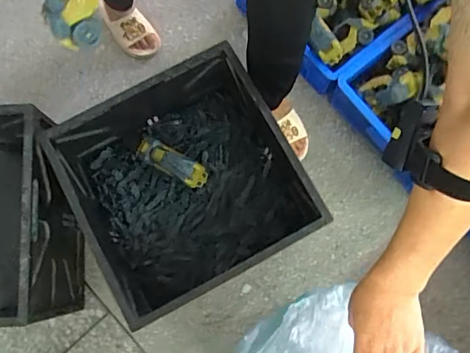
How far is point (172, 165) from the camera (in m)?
1.005
